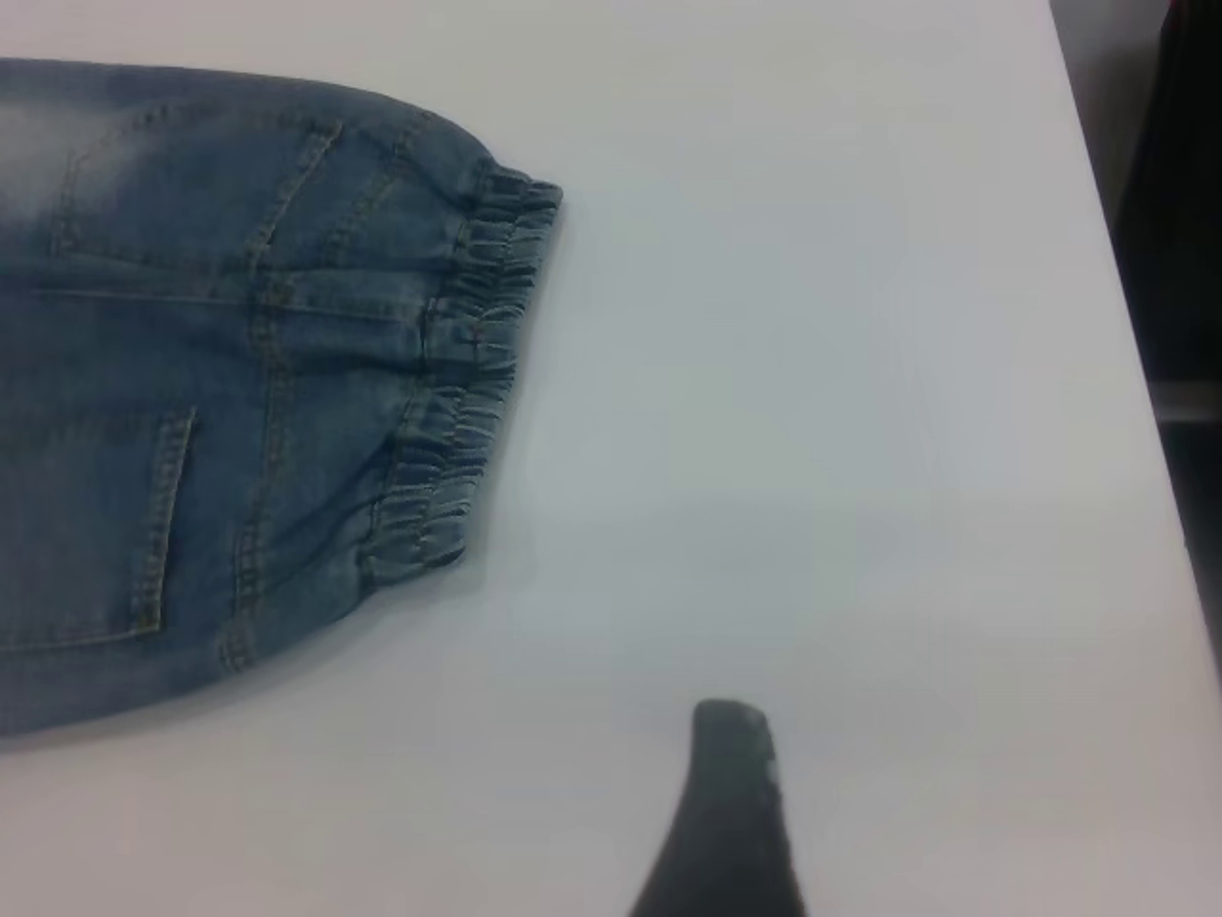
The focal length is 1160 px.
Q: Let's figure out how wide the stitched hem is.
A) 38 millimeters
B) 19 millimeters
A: A) 38 millimeters
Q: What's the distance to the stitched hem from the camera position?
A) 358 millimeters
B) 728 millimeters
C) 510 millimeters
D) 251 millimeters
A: C) 510 millimeters
